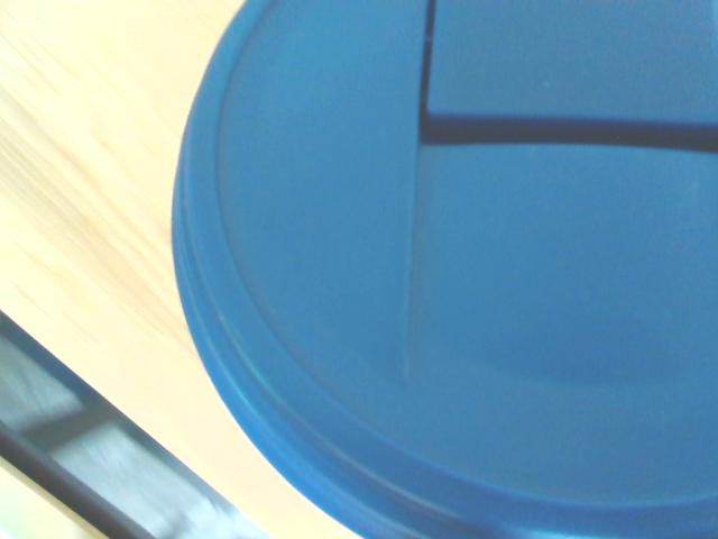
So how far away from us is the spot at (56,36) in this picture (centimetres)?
41
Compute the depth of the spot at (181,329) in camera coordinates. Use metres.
0.42
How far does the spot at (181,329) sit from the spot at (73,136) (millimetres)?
132
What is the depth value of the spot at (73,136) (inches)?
16
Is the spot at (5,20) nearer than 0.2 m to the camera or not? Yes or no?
No.
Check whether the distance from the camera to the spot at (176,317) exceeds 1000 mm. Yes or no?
No.
